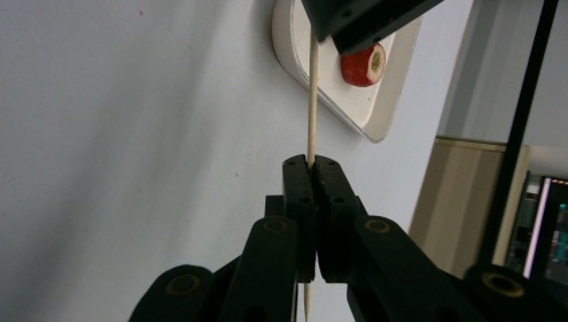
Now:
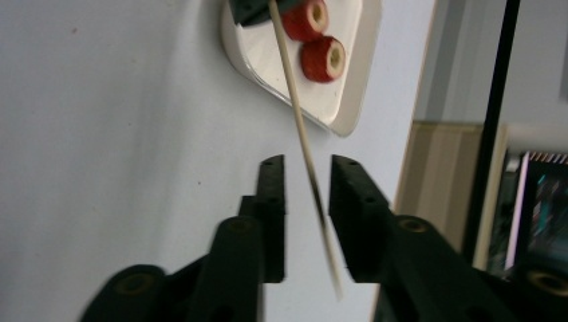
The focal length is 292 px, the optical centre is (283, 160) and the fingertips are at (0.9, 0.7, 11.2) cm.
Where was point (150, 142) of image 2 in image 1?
[197, 131]
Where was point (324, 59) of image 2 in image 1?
[366, 62]
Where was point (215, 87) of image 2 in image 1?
[261, 82]
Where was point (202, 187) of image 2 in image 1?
[239, 179]
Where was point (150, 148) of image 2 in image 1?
[196, 136]
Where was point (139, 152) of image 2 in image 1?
[186, 139]
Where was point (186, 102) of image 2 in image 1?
[234, 94]
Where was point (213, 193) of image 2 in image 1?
[249, 187]
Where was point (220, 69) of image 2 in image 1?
[268, 64]
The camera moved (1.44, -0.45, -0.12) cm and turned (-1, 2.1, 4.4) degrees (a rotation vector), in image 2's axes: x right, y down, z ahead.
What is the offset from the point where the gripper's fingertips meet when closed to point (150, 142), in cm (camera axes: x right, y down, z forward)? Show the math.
Same point in image 1: (197, 131)
Lens distortion: small
Without the rotation = (197, 131) rotated by (1, -2.1, -4.4) degrees = (183, 133)
Disparity in x = 183 - 150 = 33 px
Pixels from centre = 183 - 283 = -100 px
Depth = (focal length * move right - pixels from centre * move ahead) / disparity = (292 * 1.44 - (-100) * (-0.12)) / 33 = (420.48 - 12) / 33 = 408.48 / 33 = 12.4 cm
Right of the camera = (x - centre x) * depth / focal length = (150 - 283) * 12.4 / 292 = -5.6 cm
Down from the camera = (y - centre y) * depth / focal length = (142 - 160) * 12.4 / 292 = -0.8 cm
Offset = (right, down, depth) - fingertips = (-5.6, -0.8, 12.4) - (0.9, 0.7, 11.2) = (-6.5, -1.5, 1.2) cm
Between the fingers? no
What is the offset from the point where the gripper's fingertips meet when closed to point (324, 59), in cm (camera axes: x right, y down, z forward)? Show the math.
Same point in image 1: (366, 62)
Lens distortion: small
Without the rotation = (366, 62) rotated by (1, -2.1, -4.4) degrees = (347, 52)
Disparity in x = 347 - 324 = 23 px
Pixels from centre = 347 - 283 = 64 px
Depth = (focal length * move right - pixels from centre * move ahead) / disparity = (292 * 1.44 - 64 * (-0.12)) / 23 = (420.48 - (-7.68)) / 23 = 428.16 / 23 = 18.6 cm
Right of the camera = (x - centre x) * depth / focal length = (324 - 283) * 18.6 / 292 = 2.6 cm
Down from the camera = (y - centre y) * depth / focal length = (59 - 160) * 18.6 / 292 = -6.4 cm
Offset = (right, down, depth) - fingertips = (2.6, -6.4, 18.6) - (0.9, 0.7, 11.2) = (1.7, -7.1, 7.4) cm
Between the fingers? no
